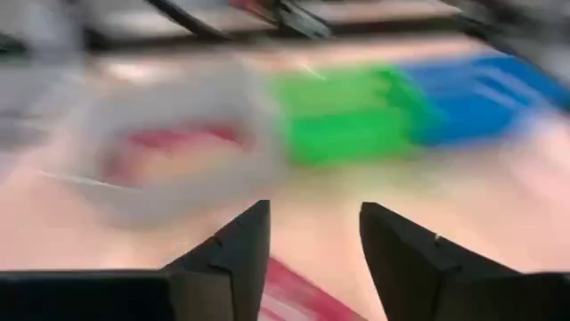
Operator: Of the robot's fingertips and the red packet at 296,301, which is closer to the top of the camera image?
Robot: the robot's fingertips
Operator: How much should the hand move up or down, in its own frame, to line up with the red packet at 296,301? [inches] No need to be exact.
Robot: down: 4 inches
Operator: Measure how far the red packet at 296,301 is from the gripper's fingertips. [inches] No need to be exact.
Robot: 5 inches
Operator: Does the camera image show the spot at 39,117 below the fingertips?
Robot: no
